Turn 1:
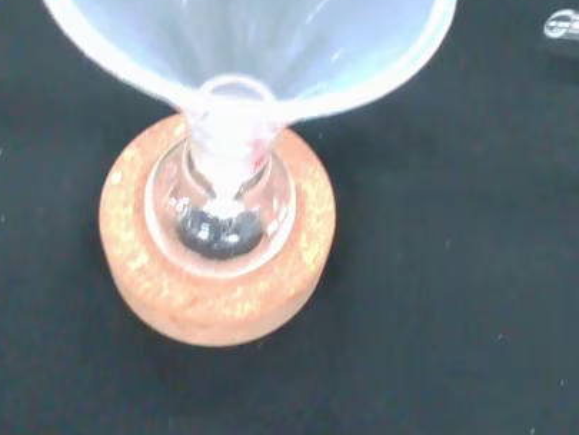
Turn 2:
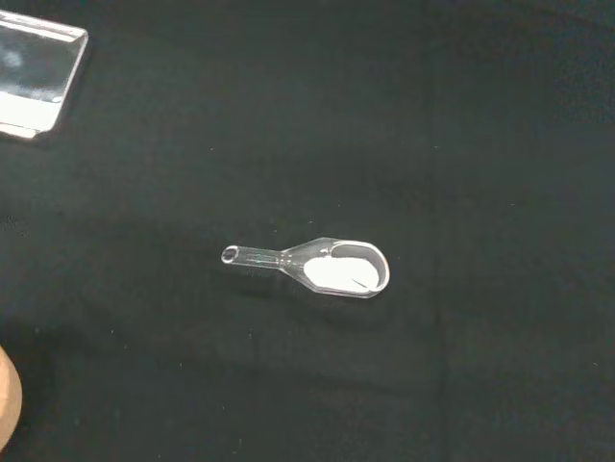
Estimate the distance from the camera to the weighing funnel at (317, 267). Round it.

Approx. 37 cm

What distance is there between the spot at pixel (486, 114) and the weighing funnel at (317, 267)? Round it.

Approx. 22 cm

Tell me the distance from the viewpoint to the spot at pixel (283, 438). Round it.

Approx. 33 cm

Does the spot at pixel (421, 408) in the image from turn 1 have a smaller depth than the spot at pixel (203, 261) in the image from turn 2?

Yes

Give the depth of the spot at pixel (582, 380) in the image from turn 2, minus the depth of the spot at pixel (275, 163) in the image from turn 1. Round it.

8 cm

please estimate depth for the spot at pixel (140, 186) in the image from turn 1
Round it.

Approx. 31 cm

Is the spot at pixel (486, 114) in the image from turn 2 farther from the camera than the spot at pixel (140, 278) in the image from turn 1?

Yes

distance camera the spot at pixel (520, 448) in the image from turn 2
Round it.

Approx. 36 cm

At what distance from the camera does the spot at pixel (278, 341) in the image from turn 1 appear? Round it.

Approx. 31 cm

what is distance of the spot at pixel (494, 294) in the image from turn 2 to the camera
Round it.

Approx. 41 cm

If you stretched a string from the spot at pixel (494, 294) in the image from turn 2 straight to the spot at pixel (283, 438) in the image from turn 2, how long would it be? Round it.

Approx. 18 cm

